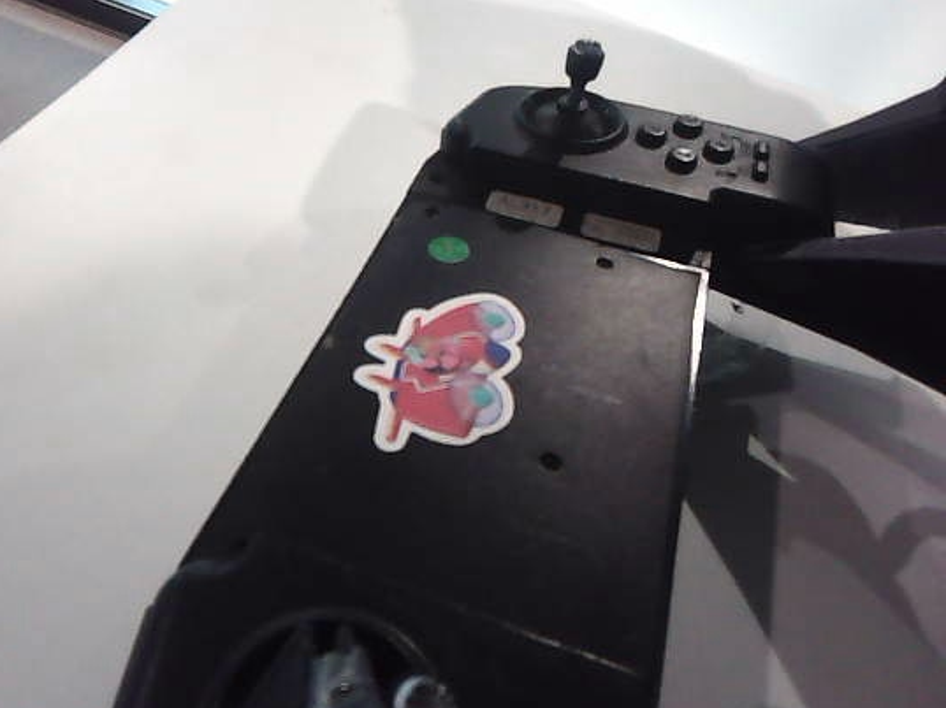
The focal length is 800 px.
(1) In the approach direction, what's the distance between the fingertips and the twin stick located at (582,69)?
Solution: Close to 15.8 cm.
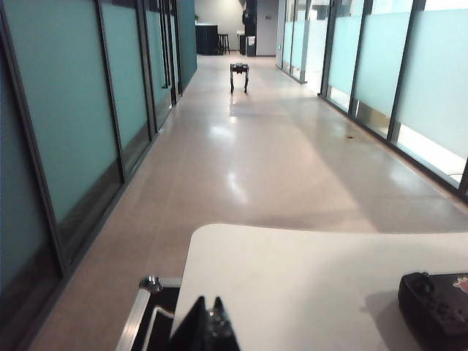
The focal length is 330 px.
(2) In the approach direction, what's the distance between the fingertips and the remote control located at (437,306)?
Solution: Close to 20.8 cm.
